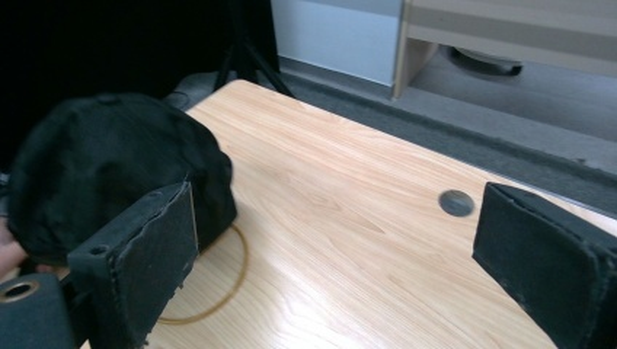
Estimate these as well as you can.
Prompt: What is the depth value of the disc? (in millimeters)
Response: roughly 464 millimetres

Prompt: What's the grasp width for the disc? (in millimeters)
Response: roughly 52 millimetres

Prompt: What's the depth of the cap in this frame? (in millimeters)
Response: roughly 227 millimetres

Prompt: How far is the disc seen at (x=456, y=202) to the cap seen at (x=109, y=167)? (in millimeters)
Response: roughly 434 millimetres

